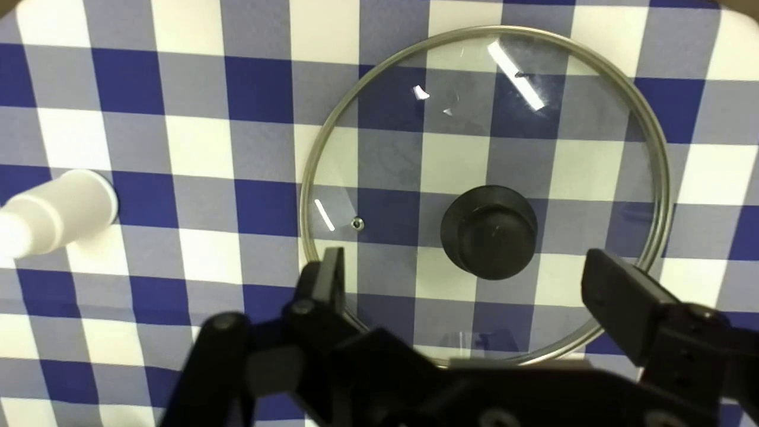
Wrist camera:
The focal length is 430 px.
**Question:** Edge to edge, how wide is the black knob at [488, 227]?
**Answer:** 5.9 centimetres

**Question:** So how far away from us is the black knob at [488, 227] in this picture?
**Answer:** 25.4 centimetres

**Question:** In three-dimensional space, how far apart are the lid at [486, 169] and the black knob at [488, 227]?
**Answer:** 6.2 centimetres

